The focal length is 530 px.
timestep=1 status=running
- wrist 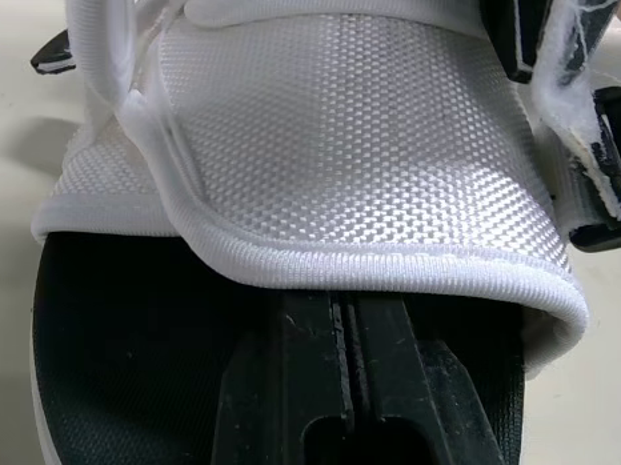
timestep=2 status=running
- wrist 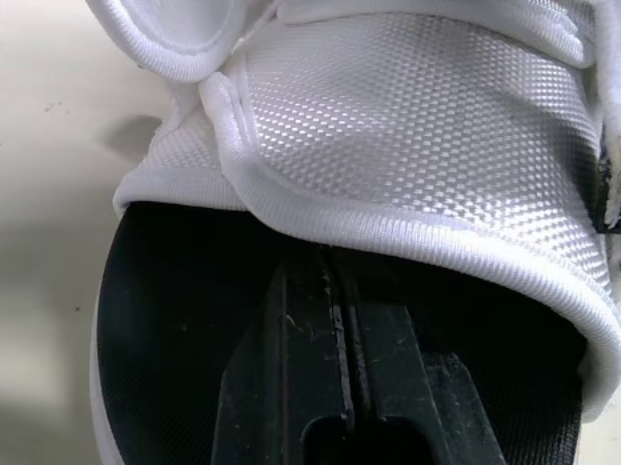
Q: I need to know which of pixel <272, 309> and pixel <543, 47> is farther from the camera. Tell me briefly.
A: Farther: pixel <543, 47>
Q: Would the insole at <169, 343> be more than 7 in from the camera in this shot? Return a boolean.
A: False
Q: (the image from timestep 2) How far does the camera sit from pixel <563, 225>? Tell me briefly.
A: Its depth is about 3.2 in.
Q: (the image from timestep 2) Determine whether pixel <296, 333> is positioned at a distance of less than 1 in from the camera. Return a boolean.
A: False
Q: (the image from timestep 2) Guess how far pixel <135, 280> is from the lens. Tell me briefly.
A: About 4.0 in.
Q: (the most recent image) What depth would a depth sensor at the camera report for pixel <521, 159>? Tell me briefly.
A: 3.4 in, roughly.
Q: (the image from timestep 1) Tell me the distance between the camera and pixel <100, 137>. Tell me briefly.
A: Estimated at 4.1 in.
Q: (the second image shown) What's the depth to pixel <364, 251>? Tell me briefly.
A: Close to 3.2 in.
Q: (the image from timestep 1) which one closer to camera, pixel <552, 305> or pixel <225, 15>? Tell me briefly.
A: The nearer one is pixel <552, 305>.
